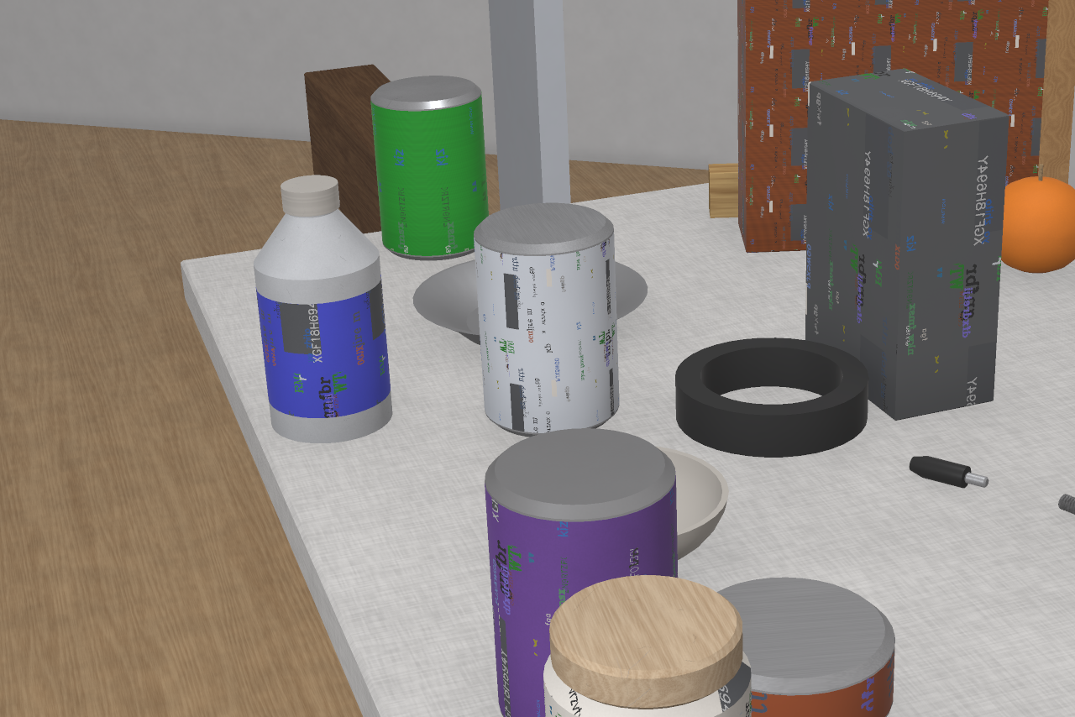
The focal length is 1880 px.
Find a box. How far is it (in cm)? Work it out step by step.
Pixel: (906, 236)
Endpoints: (903, 418), (908, 71)
Span in the image = √((908 − 903)² + (418 − 71)²) = 347 px
True span ≈ 19.2 cm
Depth = focal length × true span / span in the image = 1880 × 19.2 / 347 = 104.0 cm
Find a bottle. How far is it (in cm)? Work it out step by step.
Pixel: (322, 320)
Endpoints: (308, 175), (333, 443)
Span in the image = √((333 − 308)² + (443 − 175)²) = 269 px
True span ≈ 14.3 cm
Depth = focal length × true span / span in the image = 1880 × 14.3 / 269 = 99.9 cm
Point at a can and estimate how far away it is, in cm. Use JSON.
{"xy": [814, 649], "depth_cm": 73.6}
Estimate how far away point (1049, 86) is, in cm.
302.8
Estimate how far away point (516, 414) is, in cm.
99.9
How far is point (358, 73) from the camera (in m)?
4.430
